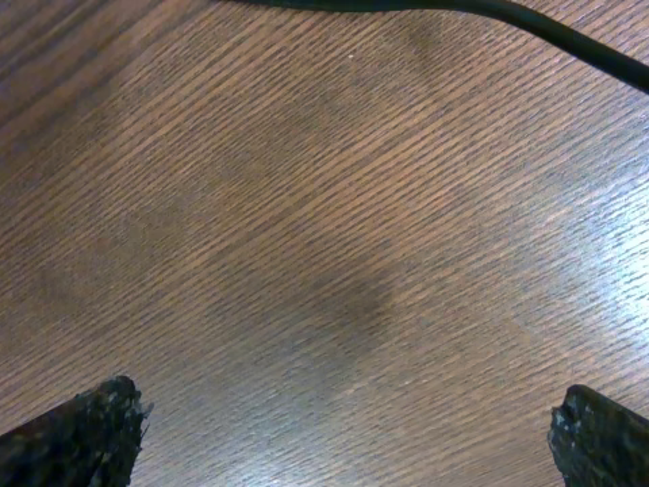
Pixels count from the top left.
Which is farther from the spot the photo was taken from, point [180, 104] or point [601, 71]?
Point [180, 104].
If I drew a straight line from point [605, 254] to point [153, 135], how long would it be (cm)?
About 15.4cm.
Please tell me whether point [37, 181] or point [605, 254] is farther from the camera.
Point [37, 181].
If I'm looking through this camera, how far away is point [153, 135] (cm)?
About 15.3cm.
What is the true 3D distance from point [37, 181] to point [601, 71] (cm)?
About 19.3cm.
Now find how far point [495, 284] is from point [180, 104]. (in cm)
About 12.1cm.
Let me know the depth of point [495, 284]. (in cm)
About 14.2cm.
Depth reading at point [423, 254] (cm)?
About 14.4cm.
